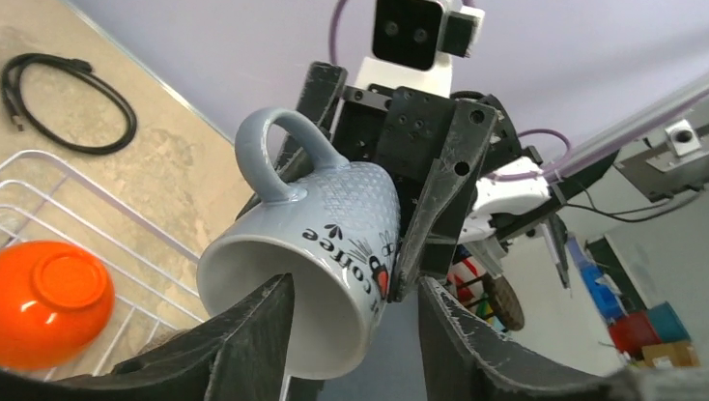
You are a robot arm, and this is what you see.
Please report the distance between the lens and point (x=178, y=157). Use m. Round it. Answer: 0.64m
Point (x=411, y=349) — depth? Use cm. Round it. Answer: 87cm
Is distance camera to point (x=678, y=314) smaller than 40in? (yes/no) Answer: no
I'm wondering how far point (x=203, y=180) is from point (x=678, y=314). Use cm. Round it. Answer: 229cm
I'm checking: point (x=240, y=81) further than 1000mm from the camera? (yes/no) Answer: no
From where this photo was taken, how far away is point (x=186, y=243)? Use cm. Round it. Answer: 57cm
